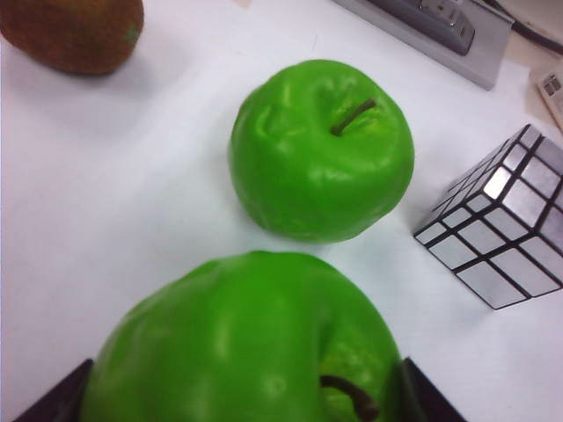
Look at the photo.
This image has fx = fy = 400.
### How far into the scene is the surface at (147, 107), counting from the camera?
21.3cm

### How far into the scene is the surface at (275, 69), counting from the camera?
24.8cm

### How far into the scene is the surface at (393, 31), counting from the camera?
29.1cm

### How far into the scene is the surface at (22, 325), counting from the camera?
15.6cm

### How far into the scene is the surface at (338, 402), counting from the camera?
8.1cm

